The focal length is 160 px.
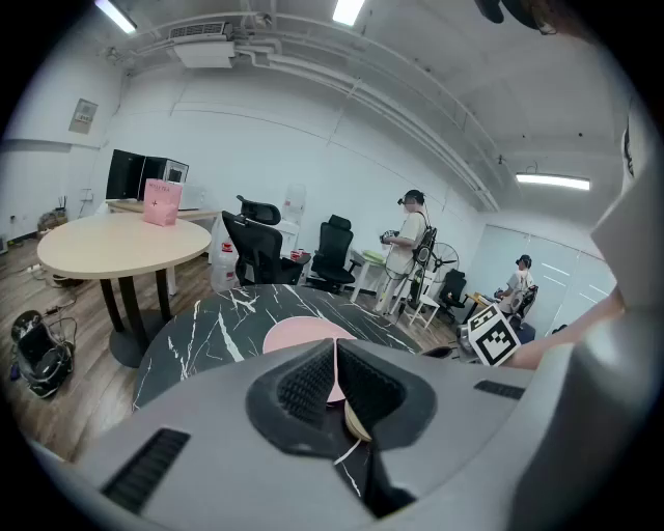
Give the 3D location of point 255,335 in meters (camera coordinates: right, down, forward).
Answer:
(-0.193, 0.178, 0.352)

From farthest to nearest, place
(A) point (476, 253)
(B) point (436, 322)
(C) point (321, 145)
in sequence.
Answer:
(A) point (476, 253), (B) point (436, 322), (C) point (321, 145)

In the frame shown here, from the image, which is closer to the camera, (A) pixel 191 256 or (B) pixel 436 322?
(A) pixel 191 256

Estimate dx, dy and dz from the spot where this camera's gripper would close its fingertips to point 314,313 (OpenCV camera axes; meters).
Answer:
(-0.070, 0.118, 0.422)

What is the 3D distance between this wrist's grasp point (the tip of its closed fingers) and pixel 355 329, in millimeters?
449

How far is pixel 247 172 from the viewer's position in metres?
1.71

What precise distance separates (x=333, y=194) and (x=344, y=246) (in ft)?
2.46

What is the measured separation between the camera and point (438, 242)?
2.75m

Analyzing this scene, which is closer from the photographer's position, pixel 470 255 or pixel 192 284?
pixel 192 284

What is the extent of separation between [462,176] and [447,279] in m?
2.09

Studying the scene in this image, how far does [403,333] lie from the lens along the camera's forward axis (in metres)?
0.58

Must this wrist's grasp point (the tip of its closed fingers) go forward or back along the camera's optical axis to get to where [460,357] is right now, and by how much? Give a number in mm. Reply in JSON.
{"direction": "forward", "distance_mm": 85}

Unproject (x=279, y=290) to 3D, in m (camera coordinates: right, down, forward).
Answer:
(-0.208, 0.103, 0.594)

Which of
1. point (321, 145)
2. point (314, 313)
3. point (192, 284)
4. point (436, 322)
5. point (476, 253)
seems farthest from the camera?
point (476, 253)

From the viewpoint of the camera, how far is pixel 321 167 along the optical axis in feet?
6.30

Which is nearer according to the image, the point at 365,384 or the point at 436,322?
the point at 365,384

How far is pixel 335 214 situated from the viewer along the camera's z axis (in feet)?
7.06

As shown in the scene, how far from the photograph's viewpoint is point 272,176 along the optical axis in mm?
1808

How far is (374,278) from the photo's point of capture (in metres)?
2.70

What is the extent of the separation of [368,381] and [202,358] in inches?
13.62

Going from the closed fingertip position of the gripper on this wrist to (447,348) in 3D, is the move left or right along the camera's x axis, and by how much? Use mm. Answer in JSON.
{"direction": "right", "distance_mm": 201}

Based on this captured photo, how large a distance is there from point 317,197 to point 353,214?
22.09 inches

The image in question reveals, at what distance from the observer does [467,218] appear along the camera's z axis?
2822 mm

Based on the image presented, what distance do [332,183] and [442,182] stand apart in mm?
2179

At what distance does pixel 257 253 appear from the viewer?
1.05 metres

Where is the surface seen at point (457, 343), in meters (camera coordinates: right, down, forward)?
(0.227, 0.144, 0.224)

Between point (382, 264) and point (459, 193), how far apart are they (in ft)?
8.54
